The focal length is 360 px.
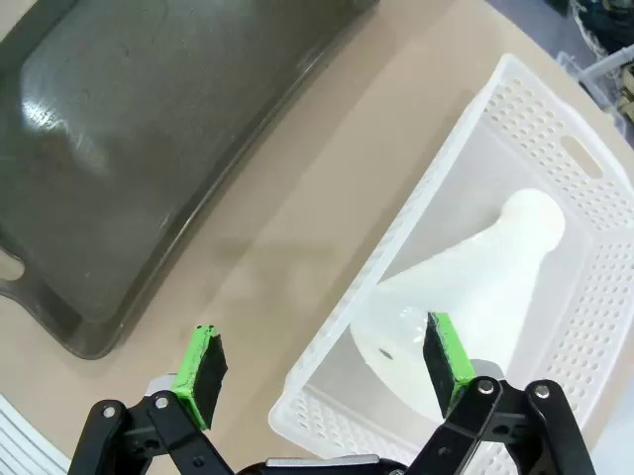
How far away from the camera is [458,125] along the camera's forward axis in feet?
0.812

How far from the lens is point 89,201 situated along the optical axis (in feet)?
0.757

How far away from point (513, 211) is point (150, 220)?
26.3 centimetres

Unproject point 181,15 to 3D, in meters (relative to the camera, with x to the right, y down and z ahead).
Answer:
(-0.117, -0.199, 0.248)

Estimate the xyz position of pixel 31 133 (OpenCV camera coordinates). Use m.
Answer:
(-0.244, -0.097, 0.225)

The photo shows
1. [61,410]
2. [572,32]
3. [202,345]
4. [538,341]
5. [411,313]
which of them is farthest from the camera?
[572,32]

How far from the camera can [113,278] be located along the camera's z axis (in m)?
0.230

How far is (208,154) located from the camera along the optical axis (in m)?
0.245

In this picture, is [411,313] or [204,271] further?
[204,271]

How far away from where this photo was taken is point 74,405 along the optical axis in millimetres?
220

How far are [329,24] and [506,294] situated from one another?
9.90 inches

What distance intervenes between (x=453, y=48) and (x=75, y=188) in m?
0.347

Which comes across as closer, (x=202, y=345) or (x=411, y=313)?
(x=202, y=345)

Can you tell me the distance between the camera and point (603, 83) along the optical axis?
136.1cm

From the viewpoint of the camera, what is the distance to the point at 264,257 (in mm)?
250

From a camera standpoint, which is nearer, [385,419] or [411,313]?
[411,313]

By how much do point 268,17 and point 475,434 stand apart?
31.3 cm

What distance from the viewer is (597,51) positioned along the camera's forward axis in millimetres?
1394

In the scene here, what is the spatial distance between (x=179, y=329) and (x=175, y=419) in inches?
6.57

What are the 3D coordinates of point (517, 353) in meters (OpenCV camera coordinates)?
(0.174, 0.093, 0.271)

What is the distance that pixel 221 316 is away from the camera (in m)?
0.243

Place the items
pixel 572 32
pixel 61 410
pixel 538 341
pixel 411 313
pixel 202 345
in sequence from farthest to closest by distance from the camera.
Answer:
pixel 572 32 > pixel 538 341 > pixel 61 410 > pixel 411 313 > pixel 202 345

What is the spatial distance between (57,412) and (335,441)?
0.226 metres
